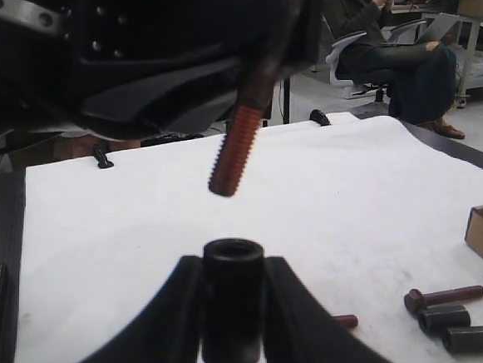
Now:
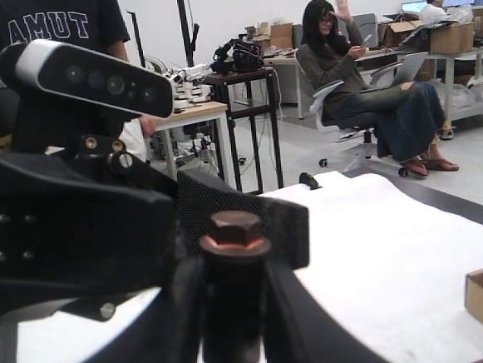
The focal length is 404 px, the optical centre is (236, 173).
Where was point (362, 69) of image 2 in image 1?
[383, 25]
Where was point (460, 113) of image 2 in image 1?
[476, 82]
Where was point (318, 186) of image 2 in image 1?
[329, 123]
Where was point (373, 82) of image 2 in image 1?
[392, 39]
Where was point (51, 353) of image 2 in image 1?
[55, 242]
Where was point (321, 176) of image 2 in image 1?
[333, 115]
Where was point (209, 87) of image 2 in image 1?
hidden
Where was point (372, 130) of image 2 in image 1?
[385, 89]
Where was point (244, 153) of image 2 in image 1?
hidden
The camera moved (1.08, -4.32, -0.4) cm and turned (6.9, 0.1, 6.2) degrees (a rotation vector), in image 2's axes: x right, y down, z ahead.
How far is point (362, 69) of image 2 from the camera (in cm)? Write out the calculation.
In image 1: (383, 25)
Lens distortion: small
With the camera's turn undone = (383, 25) rotated by (-6.9, -0.1, -6.2) degrees = (363, 64)
Parallax in y = 64 − 69 = -5 px, too small to triangulate
Depth ≈ 323.9 cm
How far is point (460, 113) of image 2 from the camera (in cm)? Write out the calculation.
In image 1: (476, 82)
Lens distortion: small
With the camera's turn undone = (476, 82) rotated by (-6.9, -0.1, -6.2) degrees = (461, 107)
Parallax in y = 107 − 113 = -6 px, too small to triangulate
Depth ≈ 320.8 cm
